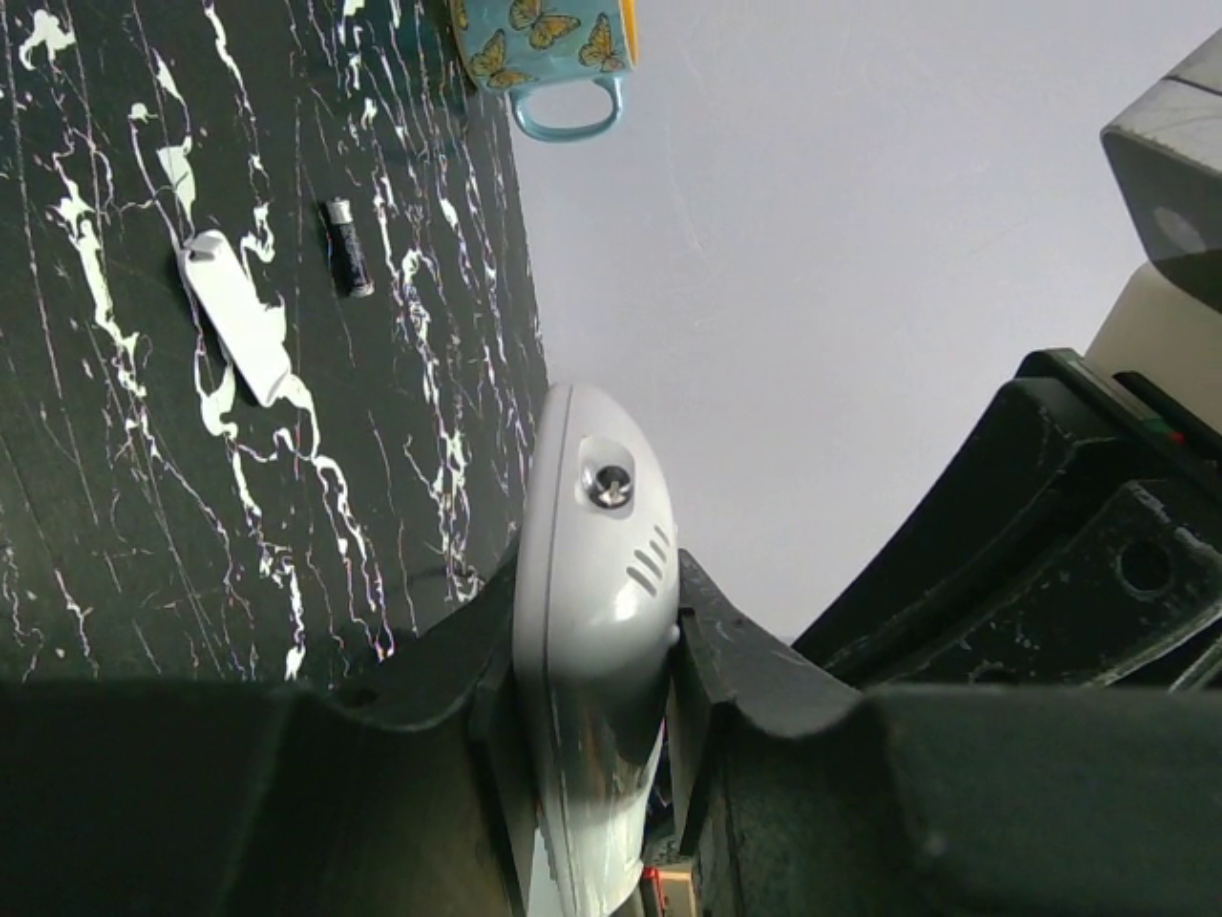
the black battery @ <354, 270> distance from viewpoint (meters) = 0.334
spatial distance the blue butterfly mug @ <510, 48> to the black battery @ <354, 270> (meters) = 0.255
